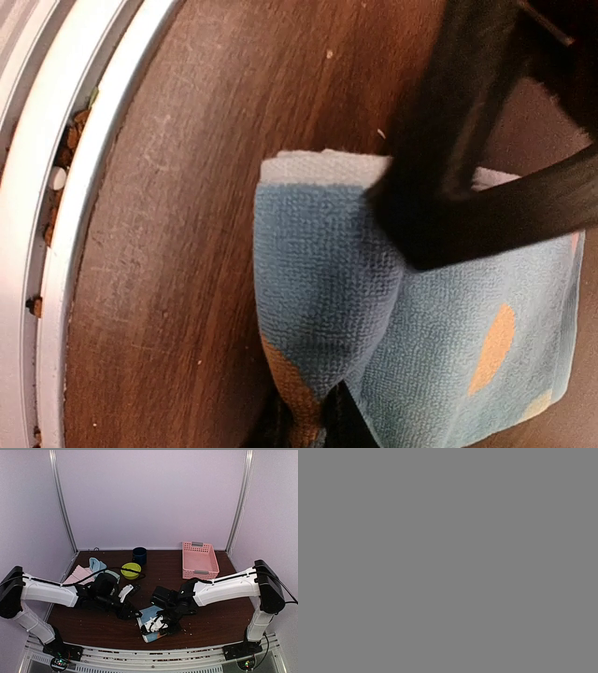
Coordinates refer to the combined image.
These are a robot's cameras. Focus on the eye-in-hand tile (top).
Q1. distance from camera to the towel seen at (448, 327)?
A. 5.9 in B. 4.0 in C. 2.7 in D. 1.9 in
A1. B

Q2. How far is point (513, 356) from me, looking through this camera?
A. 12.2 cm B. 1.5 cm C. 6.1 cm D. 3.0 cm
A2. A

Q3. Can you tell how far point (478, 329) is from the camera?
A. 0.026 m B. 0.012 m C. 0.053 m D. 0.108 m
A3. D

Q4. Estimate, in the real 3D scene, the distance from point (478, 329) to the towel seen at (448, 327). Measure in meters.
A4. 0.019 m.

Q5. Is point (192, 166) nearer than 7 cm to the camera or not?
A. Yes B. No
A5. B

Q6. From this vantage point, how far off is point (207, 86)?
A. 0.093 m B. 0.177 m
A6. A

